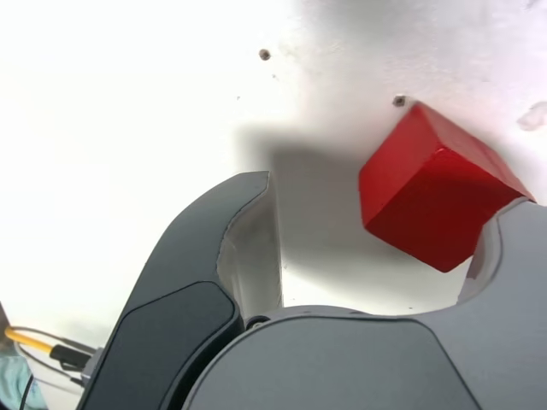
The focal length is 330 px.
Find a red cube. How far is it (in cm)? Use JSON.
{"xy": [435, 196], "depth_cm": 10.5}
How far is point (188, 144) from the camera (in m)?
0.165
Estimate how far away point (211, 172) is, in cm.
17.3
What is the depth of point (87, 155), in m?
0.187
